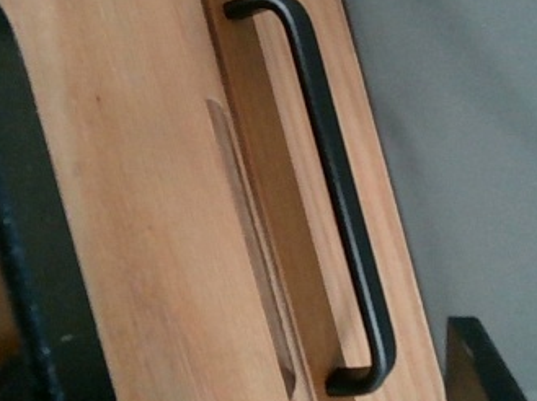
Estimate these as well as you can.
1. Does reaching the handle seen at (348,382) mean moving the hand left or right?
right
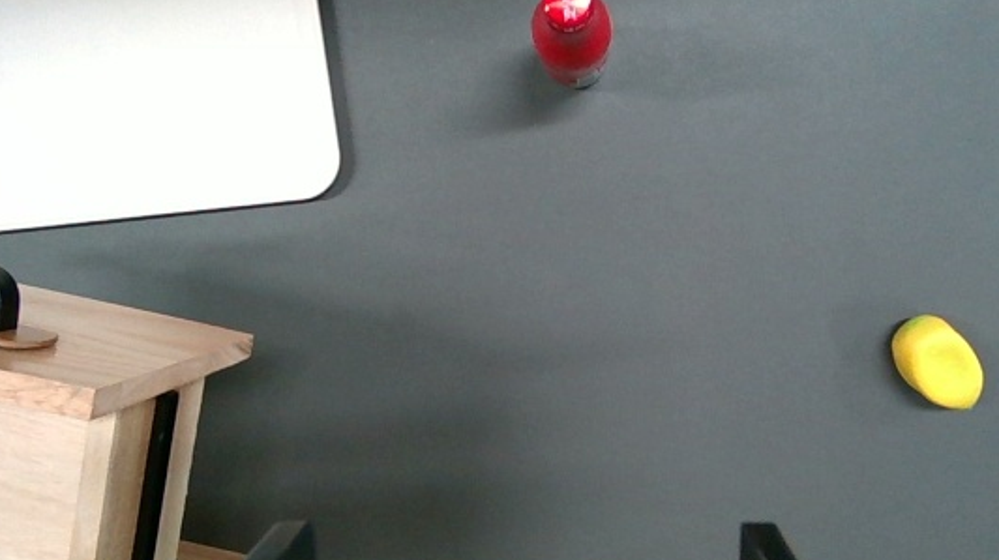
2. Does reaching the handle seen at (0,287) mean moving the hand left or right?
left
